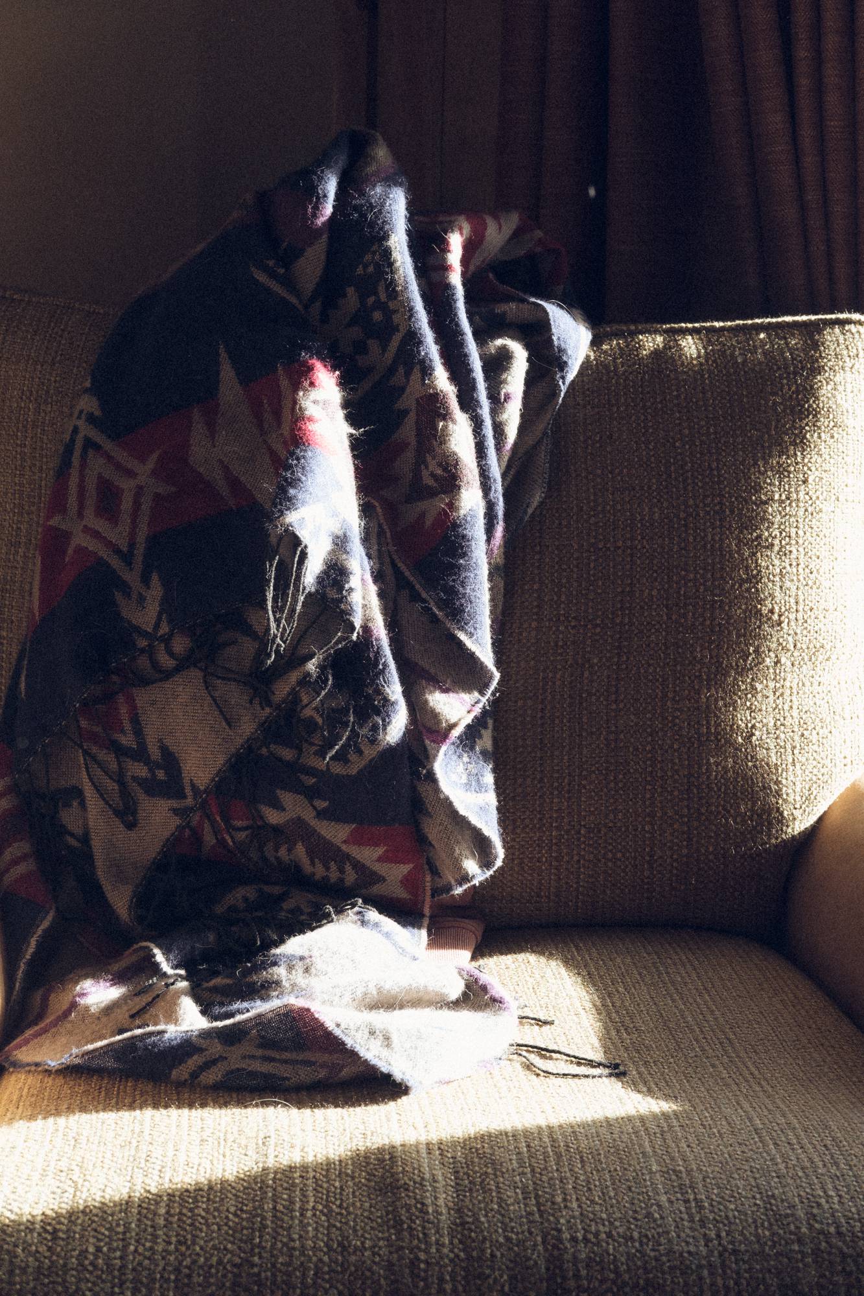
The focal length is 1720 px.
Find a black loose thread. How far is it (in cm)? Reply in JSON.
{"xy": [570, 1056], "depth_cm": 125.6}
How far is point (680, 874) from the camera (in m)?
1.42
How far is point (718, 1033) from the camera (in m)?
1.29
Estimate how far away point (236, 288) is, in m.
1.35
